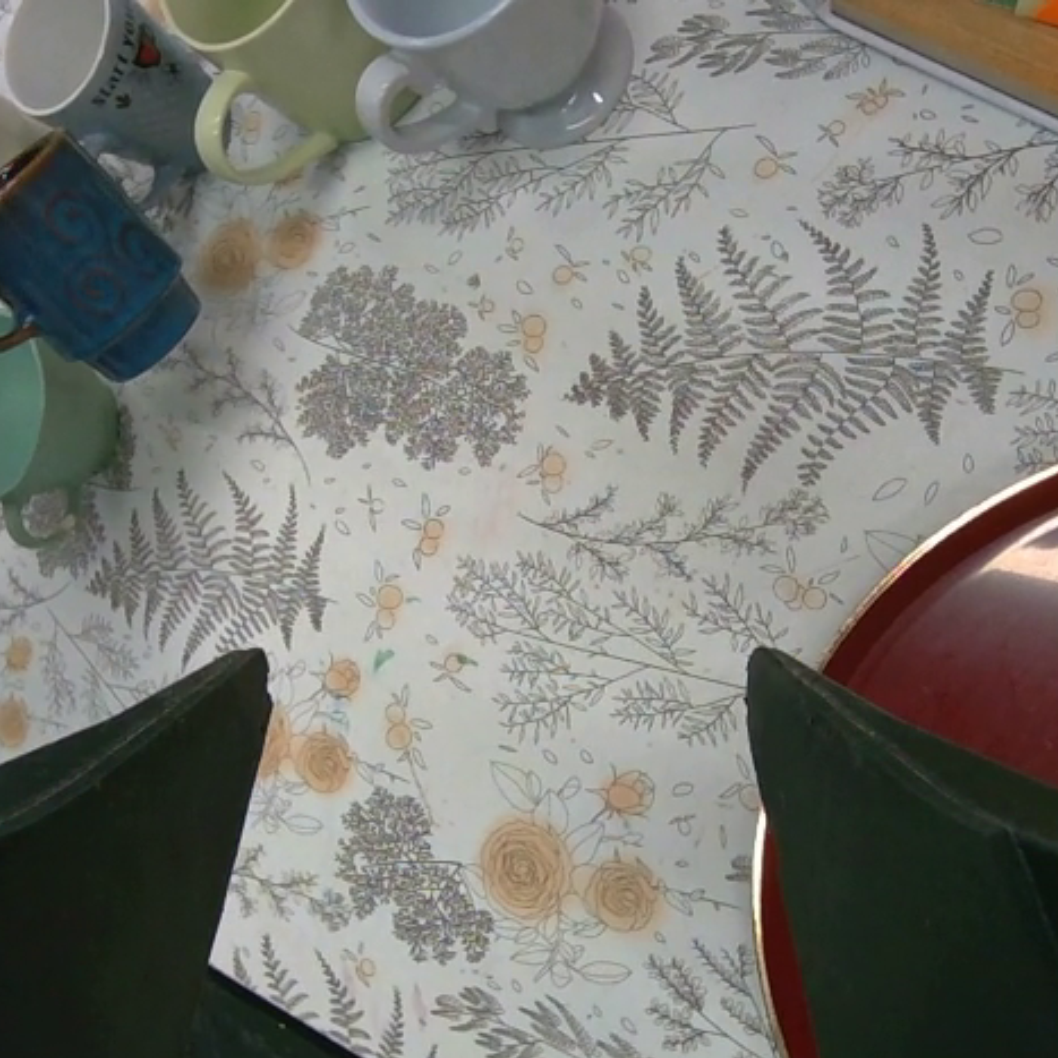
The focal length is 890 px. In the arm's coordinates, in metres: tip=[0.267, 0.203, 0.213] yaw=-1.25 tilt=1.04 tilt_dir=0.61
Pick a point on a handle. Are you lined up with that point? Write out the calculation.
Handle: at (232, 84)
Where the gripper would land if it went straight down: (745, 655)
Error right in the picture ≈ -0.179 m
Error up in the picture ≈ 0.225 m
Picture right, in the arm's axes = (cos(yaw), sin(yaw)) = (cos(-1.25), sin(-1.25)) = (0.315, -0.949)
Picture up, in the arm's axes = (-sin(yaw), cos(yaw)) = (0.949, 0.315)
Move = error right * picture right + error up * picture up = -0.179 * (0.315, -0.949) + 0.225 * (0.949, 0.315) = (0.157, 0.241) m
New position = tip + move = (0.267, 0.203) + (0.157, 0.241) = (0.424, 0.444) m
Distance to move = sqrt(0.157^2 + 0.241^2) = 0.288 m
Lined up (within 0.02 m)? 0.288 >= 0.02, so no
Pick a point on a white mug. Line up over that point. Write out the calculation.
White mug: at (535, 69)
Where the gripper would land if it went straight down: (745, 655)
Error right in the picture ≈ -0.058 m
Error up in the picture ≈ 0.211 m
Picture right, in the arm's axes = (cos(yaw), sin(yaw)) = (cos(-1.25), sin(-1.25)) = (0.315, -0.949)
Picture up, in the arm's axes = (-sin(yaw), cos(yaw)) = (0.949, 0.315)
Move = error right * picture right + error up * picture up = -0.058 * (0.315, -0.949) + 0.211 * (0.949, 0.315) = (0.182, 0.122) m
New position = tip + move = (0.267, 0.203) + (0.182, 0.122) = (0.449, 0.325) m
Distance to move = sqrt(0.182^2 + 0.122^2) = 0.219 m
Lined up already (within 0.02 m)? 0.219 >= 0.02, so no
